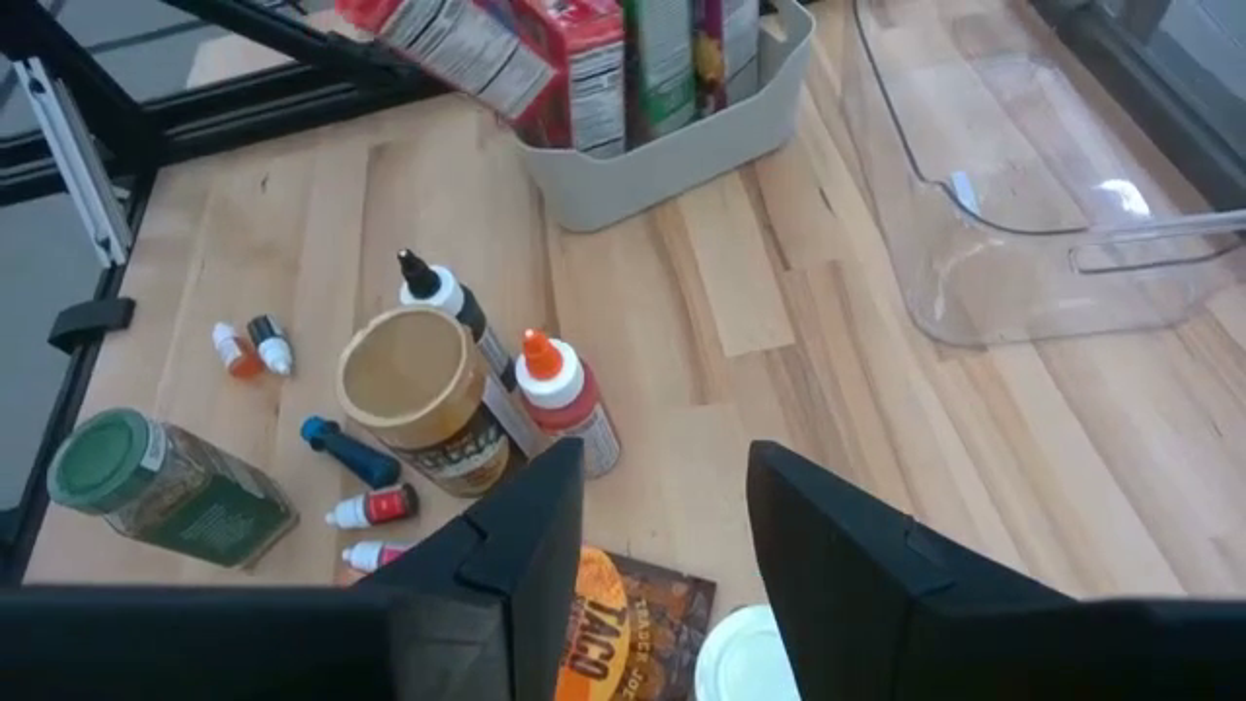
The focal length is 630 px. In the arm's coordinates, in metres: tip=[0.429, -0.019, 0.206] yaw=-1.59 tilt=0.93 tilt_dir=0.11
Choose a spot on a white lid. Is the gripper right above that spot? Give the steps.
White lid: at (742, 659)
Spot straight below the gripper: (723, 641)
Error right in the image ≈ 0.008 m
Error up in the image ≈ -0.019 m
Image right, in the arm's axes = (cos(yaw), sin(yaw)) = (cos(-1.59), sin(-1.59)) = (-0.019, -1.000)
Image up, in the arm's axes = (-sin(yaw), cos(yaw)) = (1.000, -0.019)
Move = error right × image right + error up × image up = 0.008 × (-0.019, -1.000) + (-0.019) × (1.000, -0.019) = (-0.019, -0.008) m
Goal = tip + move = (0.429, -0.019) + (-0.019, -0.008) = (0.410, -0.027) m
Length of the move = √((-0.019)² + (-0.008)²) = 0.021 m
Lined up (within 0.02 m)? 0.021 ≥ 0.02, so no
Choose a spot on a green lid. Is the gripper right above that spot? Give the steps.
Green lid: at (100, 460)
Spot straight below the gripper: (723, 641)
Error right in the image ≈ -0.254 m
Error up in the image ≈ 0.061 m
Image right, in the arm's axes = (cos(yaw), sin(yaw)) = (cos(-1.59), sin(-1.59)) = (-0.019, -1.000)
Image up, in the arm's axes = (-sin(yaw), cos(yaw)) = (1.000, -0.019)
Move = error right × image right + error up × image up = -0.254 × (-0.019, -1.000) + 0.061 × (1.000, -0.019) = (0.066, 0.253) m
Goal = tip + move = (0.429, -0.019) + (0.066, 0.253) = (0.495, 0.234) m
Length of the move = √(0.066² + 0.253²) = 0.261 m
Lined up (within 0.02 m)? 0.261 ≥ 0.02, so no
